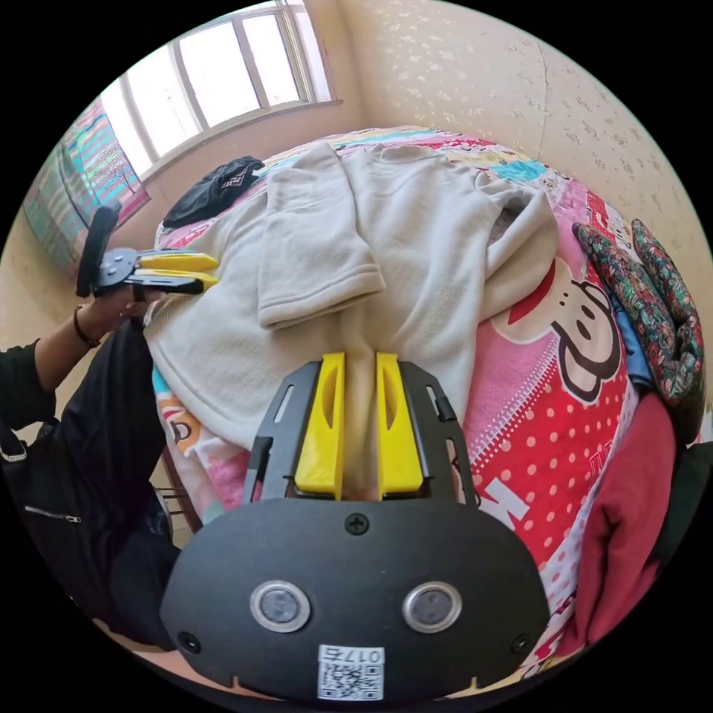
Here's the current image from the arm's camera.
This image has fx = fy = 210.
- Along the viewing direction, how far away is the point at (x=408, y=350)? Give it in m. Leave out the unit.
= 0.14
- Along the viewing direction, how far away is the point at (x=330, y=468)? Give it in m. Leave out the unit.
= 0.06
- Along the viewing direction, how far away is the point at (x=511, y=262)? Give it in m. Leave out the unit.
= 0.16
